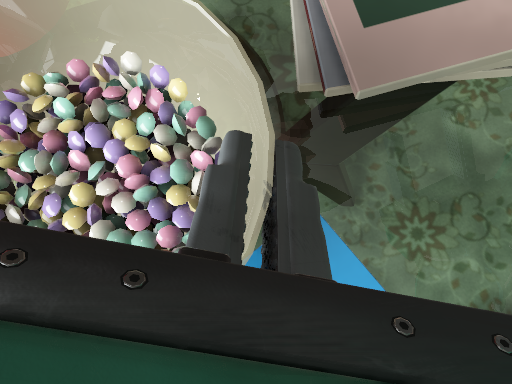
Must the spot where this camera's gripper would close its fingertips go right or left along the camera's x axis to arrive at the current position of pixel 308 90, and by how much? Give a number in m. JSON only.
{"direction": "right", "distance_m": 0.029}

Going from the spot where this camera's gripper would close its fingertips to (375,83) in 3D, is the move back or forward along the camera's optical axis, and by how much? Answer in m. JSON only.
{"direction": "forward", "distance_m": 0.040}

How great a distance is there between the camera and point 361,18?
0.21 m

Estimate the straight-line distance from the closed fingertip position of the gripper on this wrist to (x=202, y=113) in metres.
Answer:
0.04

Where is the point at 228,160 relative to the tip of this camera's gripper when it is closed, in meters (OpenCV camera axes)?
(-0.010, 0.004, -0.027)

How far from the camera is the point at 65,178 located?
0.562 ft

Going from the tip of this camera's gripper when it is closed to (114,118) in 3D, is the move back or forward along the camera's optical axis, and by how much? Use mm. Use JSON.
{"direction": "forward", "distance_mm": 20}

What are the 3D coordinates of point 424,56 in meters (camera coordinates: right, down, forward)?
(0.086, -0.069, 0.206)

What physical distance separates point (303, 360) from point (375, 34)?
191mm

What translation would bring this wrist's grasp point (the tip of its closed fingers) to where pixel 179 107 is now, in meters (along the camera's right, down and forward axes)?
(-0.036, -0.025, 0.022)

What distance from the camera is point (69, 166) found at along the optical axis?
0.19m

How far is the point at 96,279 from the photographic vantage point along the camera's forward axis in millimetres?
69

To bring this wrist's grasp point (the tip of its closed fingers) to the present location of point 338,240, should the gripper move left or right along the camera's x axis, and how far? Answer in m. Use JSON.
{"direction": "right", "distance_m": 0.042}

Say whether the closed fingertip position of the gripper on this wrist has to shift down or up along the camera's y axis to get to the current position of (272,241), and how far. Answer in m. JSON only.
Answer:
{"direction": "down", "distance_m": 0.028}

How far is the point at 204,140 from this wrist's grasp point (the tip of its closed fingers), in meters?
0.03

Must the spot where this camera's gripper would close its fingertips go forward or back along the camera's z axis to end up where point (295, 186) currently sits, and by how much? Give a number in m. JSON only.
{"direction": "back", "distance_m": 0.033}

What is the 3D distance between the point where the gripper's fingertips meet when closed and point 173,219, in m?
0.04

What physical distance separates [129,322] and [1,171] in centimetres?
15.5

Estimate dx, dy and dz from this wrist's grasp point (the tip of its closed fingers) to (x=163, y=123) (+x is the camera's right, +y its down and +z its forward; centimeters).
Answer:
(-4.3, -1.7, 1.7)

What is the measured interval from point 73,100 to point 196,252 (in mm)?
128
